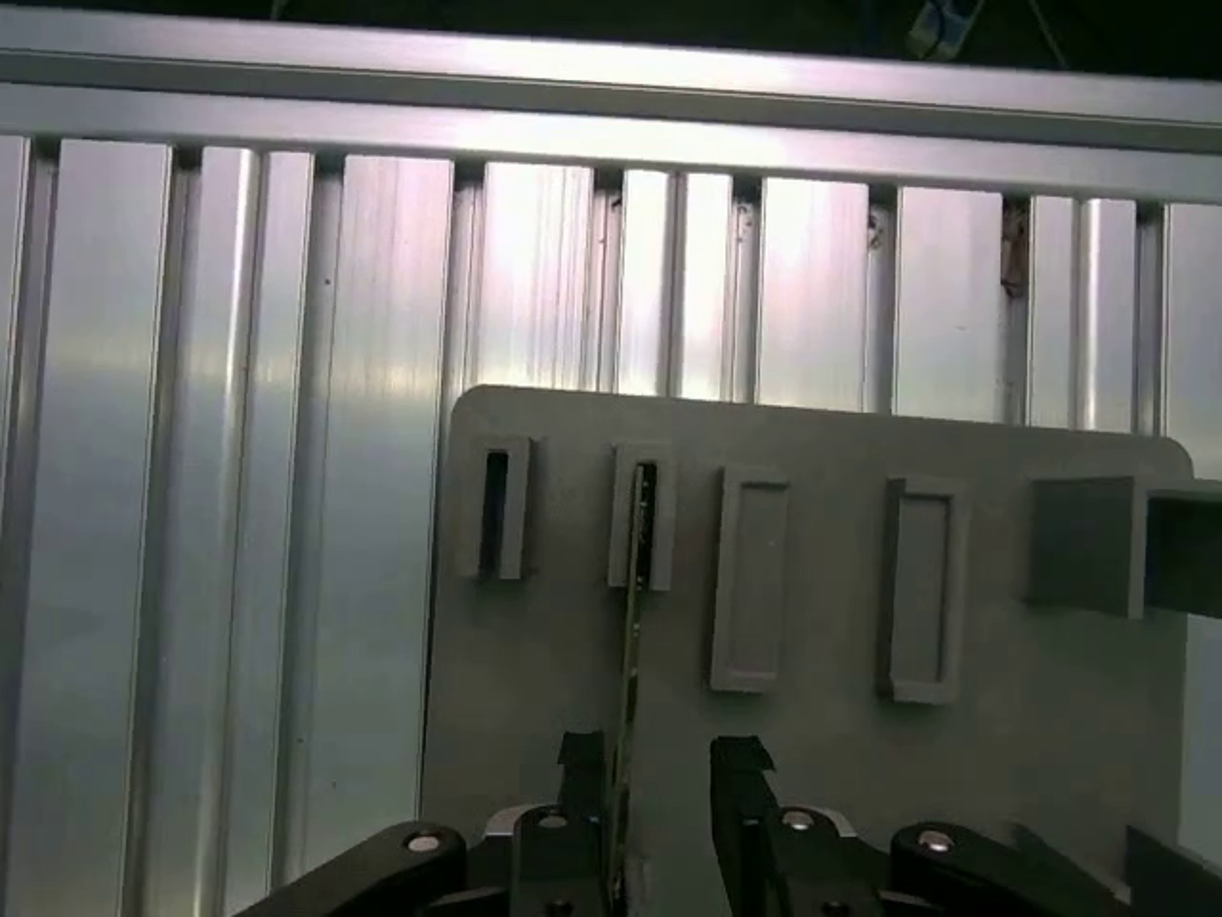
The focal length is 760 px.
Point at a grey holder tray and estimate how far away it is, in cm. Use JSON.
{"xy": [846, 572], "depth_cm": 20.4}
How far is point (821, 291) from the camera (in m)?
0.216
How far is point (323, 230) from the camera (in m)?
0.217
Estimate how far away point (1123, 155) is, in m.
0.220
